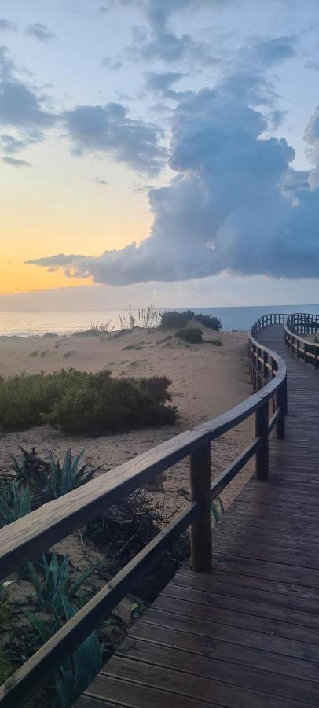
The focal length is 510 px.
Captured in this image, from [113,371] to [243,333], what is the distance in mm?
26536

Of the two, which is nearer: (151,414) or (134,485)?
(134,485)

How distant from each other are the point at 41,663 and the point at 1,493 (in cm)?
396

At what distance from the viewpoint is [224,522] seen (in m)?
4.47

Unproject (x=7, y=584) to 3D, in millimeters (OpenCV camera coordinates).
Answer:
(-1109, 1677, 3748)

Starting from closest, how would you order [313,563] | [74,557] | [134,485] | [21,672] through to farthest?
[21,672] → [134,485] → [313,563] → [74,557]

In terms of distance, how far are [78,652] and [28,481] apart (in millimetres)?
3292

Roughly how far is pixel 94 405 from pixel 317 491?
780 centimetres

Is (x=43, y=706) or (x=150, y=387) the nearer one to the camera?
(x=43, y=706)

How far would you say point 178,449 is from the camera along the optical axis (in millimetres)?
2883

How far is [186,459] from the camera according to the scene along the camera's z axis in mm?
10172

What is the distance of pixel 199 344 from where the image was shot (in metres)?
30.0

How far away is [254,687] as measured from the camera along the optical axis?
2.35 metres

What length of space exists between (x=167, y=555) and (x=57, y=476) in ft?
5.65

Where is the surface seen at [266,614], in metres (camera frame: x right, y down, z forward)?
(0.62, 1.51, 2.98)

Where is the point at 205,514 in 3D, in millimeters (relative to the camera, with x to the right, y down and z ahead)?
(308, 1070, 3438)

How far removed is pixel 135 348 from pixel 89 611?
27.1 meters

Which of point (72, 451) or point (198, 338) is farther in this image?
point (198, 338)

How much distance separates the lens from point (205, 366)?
2261 centimetres

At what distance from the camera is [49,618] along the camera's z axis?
11.4 feet

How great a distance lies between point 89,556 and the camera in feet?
15.4

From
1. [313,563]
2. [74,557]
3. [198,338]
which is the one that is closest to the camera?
[313,563]

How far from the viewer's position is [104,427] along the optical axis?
12.3m
